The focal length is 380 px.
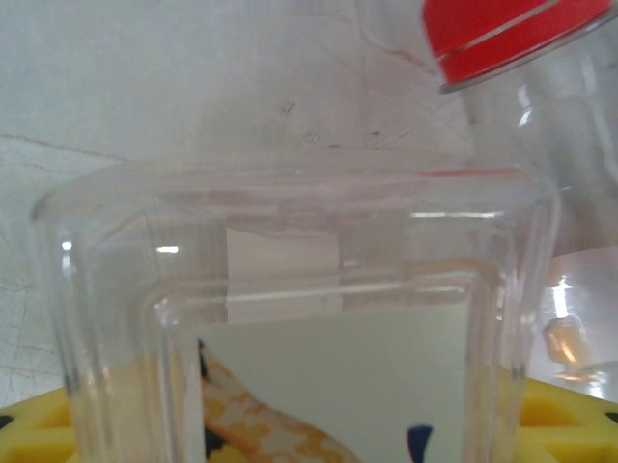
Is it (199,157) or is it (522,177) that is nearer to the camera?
(199,157)

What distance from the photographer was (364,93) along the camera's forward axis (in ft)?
0.324

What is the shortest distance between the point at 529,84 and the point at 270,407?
0.359ft

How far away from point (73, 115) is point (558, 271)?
0.144 metres

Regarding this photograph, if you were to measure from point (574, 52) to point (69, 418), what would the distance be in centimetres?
14.9

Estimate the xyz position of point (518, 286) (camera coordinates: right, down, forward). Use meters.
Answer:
(0.070, 0.018, 0.123)

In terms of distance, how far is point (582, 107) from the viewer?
4.27 inches

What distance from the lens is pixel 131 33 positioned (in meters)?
0.086

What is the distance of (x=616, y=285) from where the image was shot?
11.9 cm

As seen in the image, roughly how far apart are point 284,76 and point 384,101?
1.08 inches

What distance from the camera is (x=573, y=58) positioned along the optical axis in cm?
10.5

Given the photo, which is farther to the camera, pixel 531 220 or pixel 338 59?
pixel 531 220

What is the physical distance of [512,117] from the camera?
0.108 meters

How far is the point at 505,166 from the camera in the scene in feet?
0.369

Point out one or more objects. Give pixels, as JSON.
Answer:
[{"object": "clear square-based bottle", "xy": [290, 289]}]

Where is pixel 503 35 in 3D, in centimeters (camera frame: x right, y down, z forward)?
(5.1, -5.0, 9.6)

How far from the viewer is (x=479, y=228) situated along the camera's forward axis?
0.119 meters

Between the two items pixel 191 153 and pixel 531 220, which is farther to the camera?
pixel 531 220
